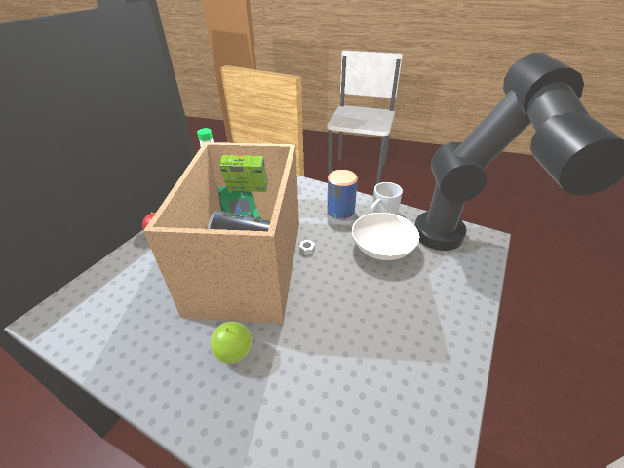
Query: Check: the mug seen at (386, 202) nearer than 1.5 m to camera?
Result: yes
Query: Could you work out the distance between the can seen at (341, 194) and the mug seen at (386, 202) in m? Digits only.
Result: 0.113
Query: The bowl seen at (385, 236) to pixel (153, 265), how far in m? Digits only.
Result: 0.543
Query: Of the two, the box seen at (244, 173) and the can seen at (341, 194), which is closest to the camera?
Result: box
